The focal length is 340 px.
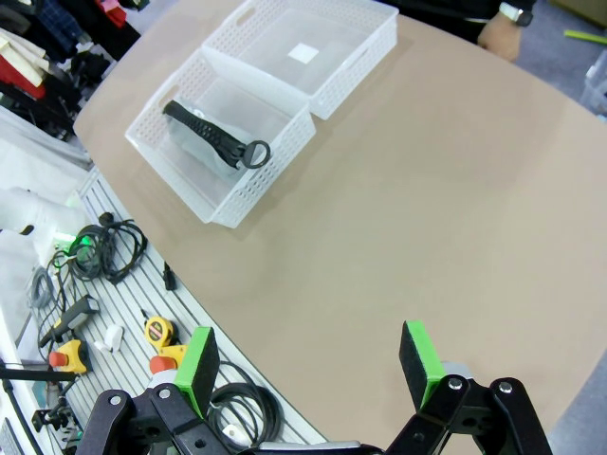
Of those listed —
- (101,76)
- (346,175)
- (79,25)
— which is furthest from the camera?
(101,76)

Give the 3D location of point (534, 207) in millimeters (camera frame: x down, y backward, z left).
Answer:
(-35, -375, -296)

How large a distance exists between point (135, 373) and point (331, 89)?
2.258 feet

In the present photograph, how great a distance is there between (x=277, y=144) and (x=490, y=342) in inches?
14.32

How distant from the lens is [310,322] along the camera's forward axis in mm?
433

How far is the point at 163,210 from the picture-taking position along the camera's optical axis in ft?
1.859

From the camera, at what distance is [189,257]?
52.3 centimetres

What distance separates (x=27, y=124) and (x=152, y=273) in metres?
1.938

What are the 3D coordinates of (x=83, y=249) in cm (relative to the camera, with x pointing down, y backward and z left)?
(4.1, -77.6, 57.5)

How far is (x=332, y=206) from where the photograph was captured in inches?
18.35

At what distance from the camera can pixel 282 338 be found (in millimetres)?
440

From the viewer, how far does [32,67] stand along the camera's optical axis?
1221mm

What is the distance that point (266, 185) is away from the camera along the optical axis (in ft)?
1.610

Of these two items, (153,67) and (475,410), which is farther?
(153,67)

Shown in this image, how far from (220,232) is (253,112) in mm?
211

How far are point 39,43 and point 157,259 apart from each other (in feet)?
5.135

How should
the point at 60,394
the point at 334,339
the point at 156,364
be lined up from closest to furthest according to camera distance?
the point at 334,339
the point at 156,364
the point at 60,394

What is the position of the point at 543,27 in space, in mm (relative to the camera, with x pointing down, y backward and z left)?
(-1141, -1320, -1327)

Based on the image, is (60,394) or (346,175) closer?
(346,175)

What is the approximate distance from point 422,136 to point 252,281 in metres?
0.312

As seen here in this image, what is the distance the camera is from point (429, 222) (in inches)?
16.44

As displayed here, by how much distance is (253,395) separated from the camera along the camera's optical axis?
545 millimetres

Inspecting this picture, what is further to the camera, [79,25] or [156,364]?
[79,25]
